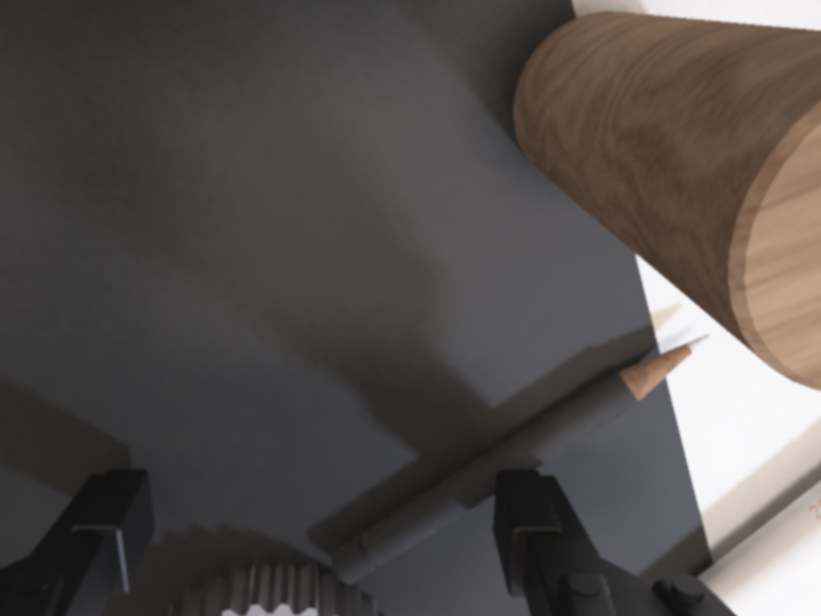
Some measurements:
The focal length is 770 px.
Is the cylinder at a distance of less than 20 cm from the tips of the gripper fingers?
Yes.
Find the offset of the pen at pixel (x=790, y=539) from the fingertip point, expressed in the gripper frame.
The move that takes the tool tip to the pen at pixel (x=790, y=539), in its own frame, is 9.3 cm right, 1.1 cm down and 0.4 cm forward.
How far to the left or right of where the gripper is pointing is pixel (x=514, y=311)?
I need to move sideways to line up with pixel (x=514, y=311), and the move is 3.5 cm right.
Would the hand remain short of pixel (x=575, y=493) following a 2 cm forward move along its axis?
No.
